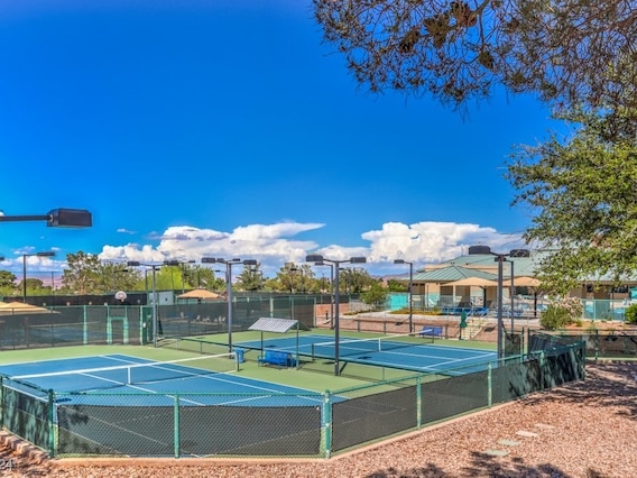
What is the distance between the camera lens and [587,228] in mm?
14947

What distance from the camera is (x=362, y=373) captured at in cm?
2175

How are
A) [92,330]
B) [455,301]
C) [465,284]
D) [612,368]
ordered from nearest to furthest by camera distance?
[612,368] < [92,330] < [465,284] < [455,301]

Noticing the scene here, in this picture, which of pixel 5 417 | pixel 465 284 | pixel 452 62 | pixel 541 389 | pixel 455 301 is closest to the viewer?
pixel 452 62

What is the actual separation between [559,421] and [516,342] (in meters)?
8.28

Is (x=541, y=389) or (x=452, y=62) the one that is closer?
(x=452, y=62)

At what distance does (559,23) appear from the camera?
8125 millimetres

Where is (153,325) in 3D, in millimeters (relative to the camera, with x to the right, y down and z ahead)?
(-8726, 4585, 31952)

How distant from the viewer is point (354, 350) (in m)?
30.3

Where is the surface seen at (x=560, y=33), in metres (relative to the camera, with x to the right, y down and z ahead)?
(3.26, -2.77, 8.26)

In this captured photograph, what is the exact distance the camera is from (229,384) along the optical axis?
2067 centimetres

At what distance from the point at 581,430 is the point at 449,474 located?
4.21 metres

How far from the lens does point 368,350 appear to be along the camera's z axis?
3017cm

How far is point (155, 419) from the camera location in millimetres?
10337

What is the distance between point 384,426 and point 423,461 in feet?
5.20

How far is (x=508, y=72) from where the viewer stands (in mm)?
9229

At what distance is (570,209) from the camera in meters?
15.4

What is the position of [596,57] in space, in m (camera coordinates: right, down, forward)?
(3.94, -2.57, 8.71)

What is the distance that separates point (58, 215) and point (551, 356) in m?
12.7

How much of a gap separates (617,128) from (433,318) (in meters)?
29.8

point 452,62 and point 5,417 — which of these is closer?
point 452,62

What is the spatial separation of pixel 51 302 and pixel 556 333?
34.3 metres
